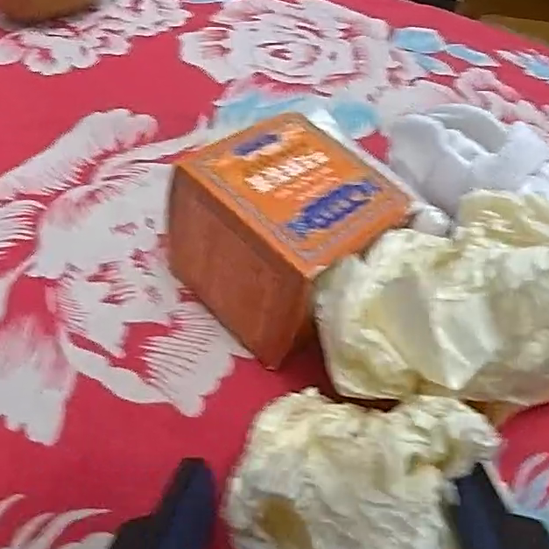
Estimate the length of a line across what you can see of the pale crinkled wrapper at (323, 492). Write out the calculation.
Actual size ≈ 4.5 cm
Endpoints: (237, 465), (451, 533)
Apparent size = √((451 - 237)² + (533 - 465)²) = 225 px
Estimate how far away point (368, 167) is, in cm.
14.1
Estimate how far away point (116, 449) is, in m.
0.126
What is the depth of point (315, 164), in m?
0.136
